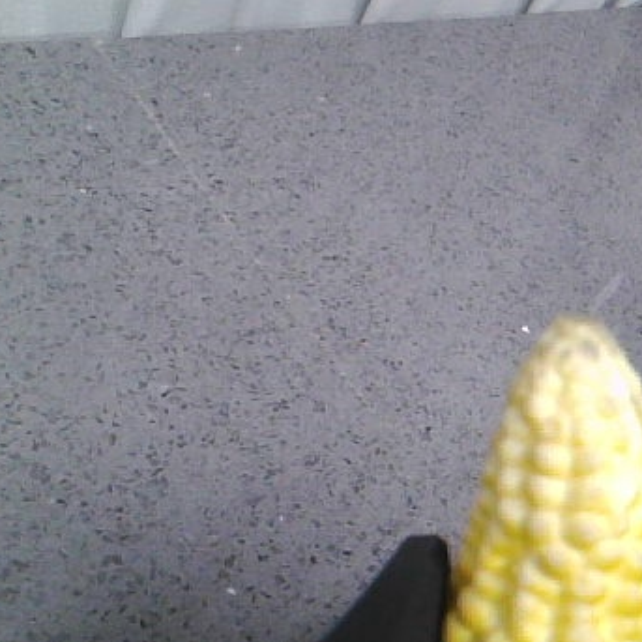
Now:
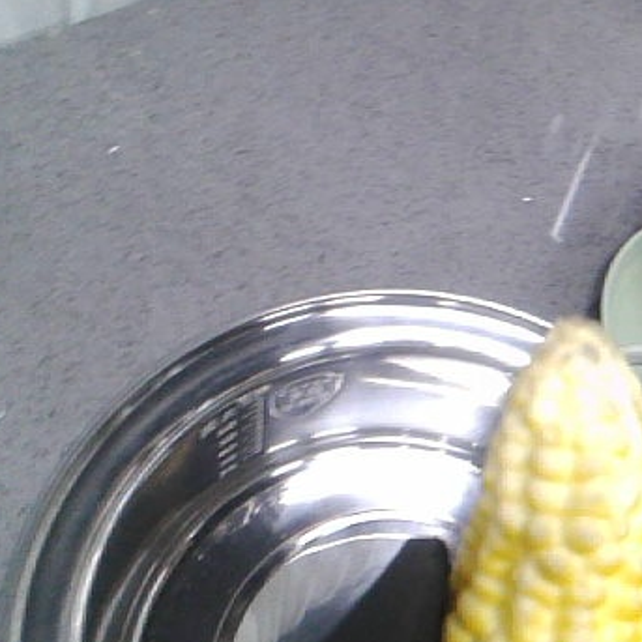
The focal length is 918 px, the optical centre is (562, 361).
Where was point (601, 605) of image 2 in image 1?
moved
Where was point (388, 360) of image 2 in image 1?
out of view
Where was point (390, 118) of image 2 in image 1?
[523, 251]
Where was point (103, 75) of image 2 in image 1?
[157, 113]
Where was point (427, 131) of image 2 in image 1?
[567, 277]
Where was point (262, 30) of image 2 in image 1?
[374, 107]
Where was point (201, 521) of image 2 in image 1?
out of view
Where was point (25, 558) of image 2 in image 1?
out of view
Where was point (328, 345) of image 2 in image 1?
out of view
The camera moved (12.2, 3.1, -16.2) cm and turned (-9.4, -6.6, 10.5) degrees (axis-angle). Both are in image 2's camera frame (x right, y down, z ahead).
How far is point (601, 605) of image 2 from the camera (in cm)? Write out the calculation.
Same point in image 1: it moved, so can't triangulate
Depth ≈ 9.5 cm
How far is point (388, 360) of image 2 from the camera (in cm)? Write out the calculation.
Same point in image 1: out of view, so can't triangulate
Depth ≈ 33.8 cm
